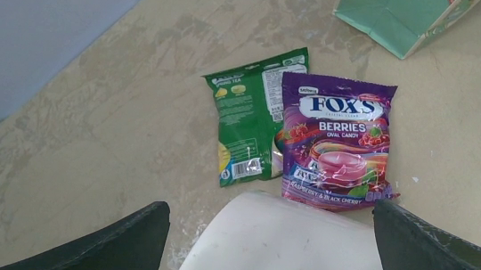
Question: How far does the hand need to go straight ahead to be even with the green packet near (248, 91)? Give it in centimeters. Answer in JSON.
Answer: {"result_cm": 26.7}

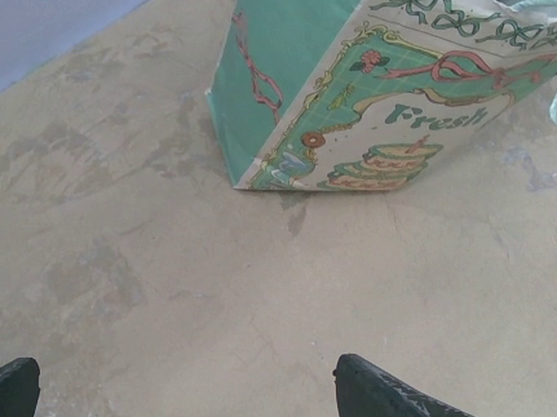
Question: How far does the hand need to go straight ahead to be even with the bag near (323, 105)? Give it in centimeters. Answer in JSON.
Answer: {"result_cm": 25.4}

